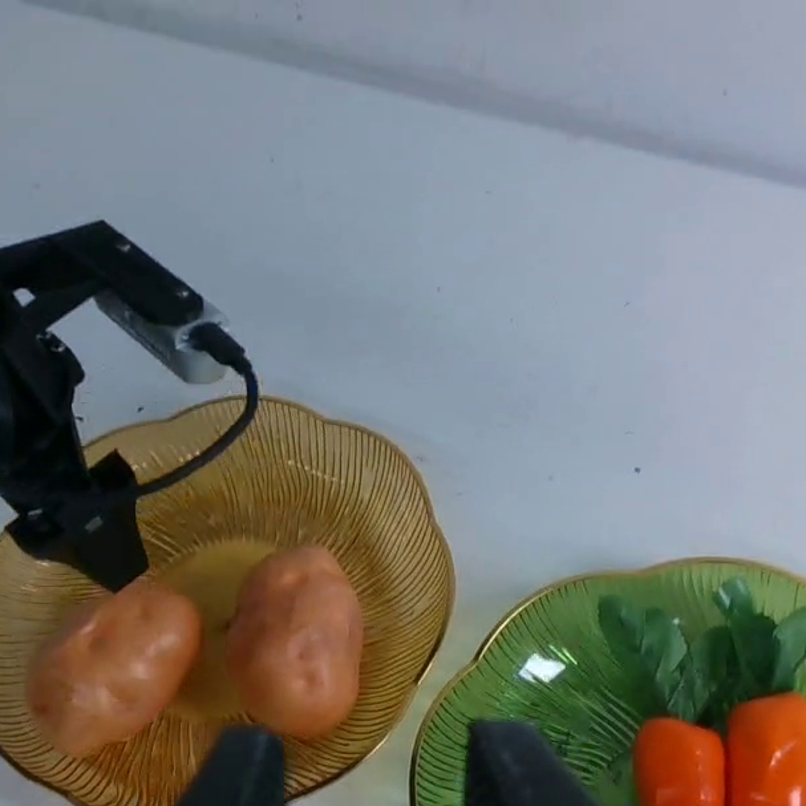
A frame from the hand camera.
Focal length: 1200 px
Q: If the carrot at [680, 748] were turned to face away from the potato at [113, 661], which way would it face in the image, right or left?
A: right
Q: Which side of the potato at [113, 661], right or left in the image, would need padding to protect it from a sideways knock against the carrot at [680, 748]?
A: right
